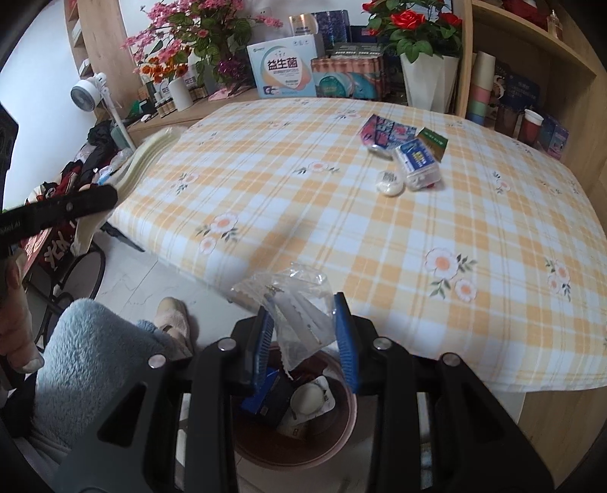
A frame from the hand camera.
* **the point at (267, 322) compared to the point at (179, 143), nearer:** the point at (267, 322)
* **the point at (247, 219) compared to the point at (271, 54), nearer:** the point at (247, 219)
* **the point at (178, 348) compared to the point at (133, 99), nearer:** the point at (178, 348)
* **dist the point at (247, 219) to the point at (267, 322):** 217mm
